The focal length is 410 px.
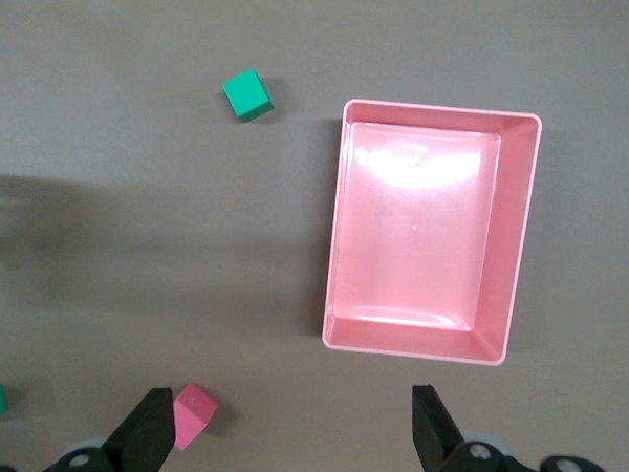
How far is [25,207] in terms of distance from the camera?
65.9 cm

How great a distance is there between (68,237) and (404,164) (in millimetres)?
547

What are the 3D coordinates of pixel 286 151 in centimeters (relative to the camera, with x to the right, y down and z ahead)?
(-4.1, -12.6, 61.0)

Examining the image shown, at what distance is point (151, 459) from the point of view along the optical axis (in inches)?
5.10

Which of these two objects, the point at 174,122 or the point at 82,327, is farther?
the point at 82,327

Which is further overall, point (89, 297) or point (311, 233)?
point (89, 297)

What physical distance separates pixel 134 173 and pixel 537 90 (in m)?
0.61

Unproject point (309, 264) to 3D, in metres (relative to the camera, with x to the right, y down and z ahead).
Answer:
(-0.007, 0.045, 0.633)

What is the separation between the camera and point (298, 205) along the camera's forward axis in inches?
24.43

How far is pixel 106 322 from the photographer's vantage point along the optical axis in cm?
67.7

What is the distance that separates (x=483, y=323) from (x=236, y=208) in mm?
416

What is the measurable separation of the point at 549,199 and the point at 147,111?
0.61 metres

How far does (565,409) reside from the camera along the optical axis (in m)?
0.63

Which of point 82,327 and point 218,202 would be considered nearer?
point 218,202

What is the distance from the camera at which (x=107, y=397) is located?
0.70 meters

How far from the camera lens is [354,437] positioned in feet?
2.19

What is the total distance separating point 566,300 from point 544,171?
0.20m

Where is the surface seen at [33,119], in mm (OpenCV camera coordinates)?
(-439, -182, 637)

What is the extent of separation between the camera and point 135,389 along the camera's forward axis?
0.69m

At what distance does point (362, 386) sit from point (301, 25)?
55.9 centimetres

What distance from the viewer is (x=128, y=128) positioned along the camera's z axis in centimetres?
62.6
